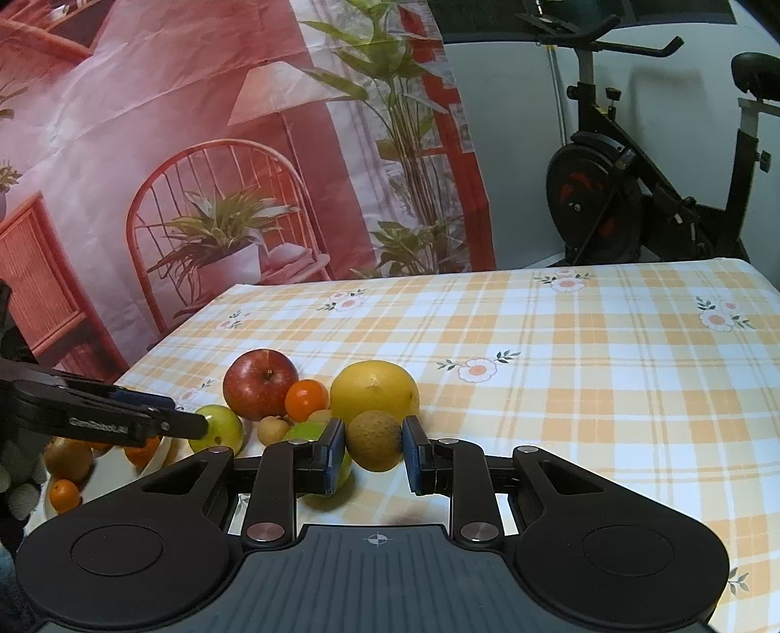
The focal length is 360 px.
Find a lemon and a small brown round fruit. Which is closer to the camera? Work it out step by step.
Lemon: pixel (374, 392), depth ≈ 21.8 cm
Small brown round fruit: pixel (376, 441), depth ≈ 13.0 cm
Compare the depths: 13.0 < 21.8
Answer: small brown round fruit
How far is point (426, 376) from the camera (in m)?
0.29
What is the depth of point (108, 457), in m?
0.31
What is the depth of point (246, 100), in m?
0.60
